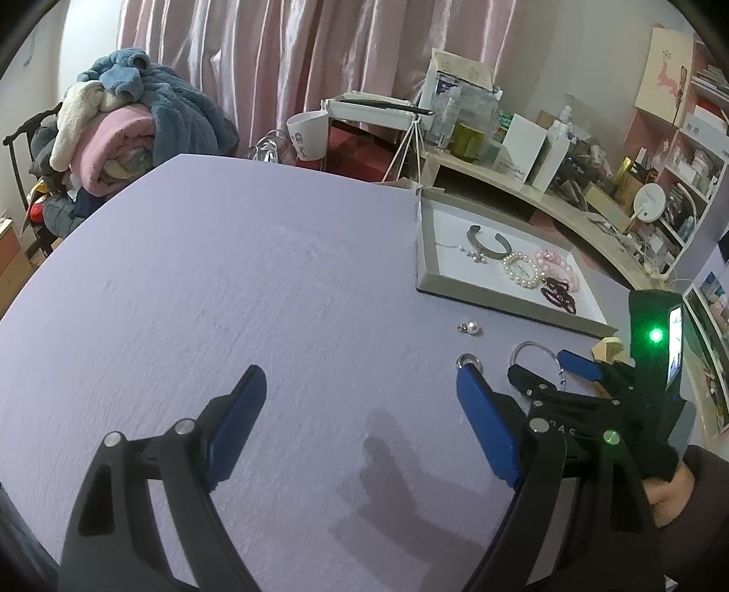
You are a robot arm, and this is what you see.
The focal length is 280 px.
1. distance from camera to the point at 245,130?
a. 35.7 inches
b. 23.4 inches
a.
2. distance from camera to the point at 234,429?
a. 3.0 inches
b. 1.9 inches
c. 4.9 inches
a.
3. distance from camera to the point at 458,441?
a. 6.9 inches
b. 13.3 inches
a.
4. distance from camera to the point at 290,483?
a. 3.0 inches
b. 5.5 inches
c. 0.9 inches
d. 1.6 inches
b.
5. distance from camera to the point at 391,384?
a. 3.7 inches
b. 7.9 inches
b.
